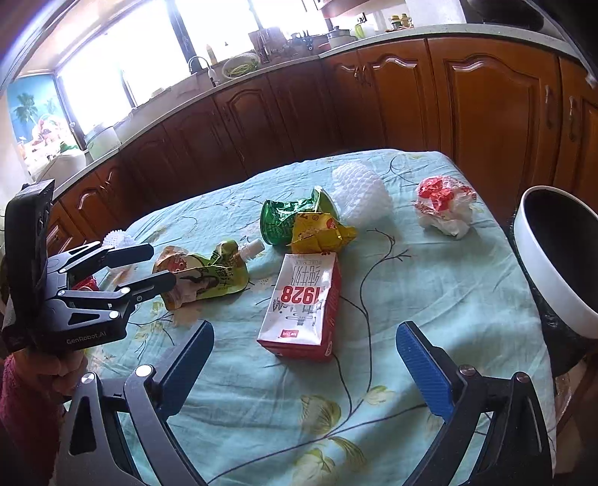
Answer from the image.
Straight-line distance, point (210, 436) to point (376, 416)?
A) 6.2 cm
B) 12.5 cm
B)
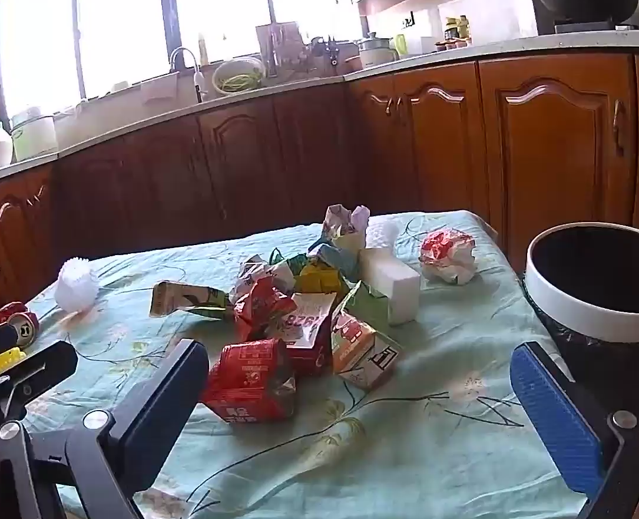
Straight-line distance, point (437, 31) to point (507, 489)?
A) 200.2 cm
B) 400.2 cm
A)
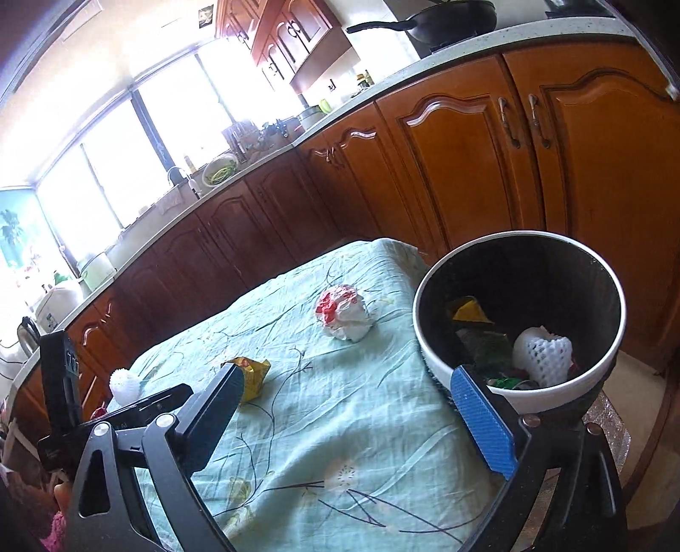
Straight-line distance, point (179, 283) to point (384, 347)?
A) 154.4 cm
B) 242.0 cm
A)
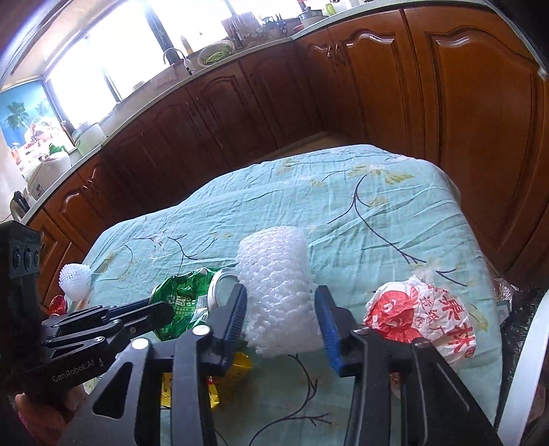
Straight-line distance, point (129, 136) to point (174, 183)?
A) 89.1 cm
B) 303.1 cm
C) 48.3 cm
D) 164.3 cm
C)
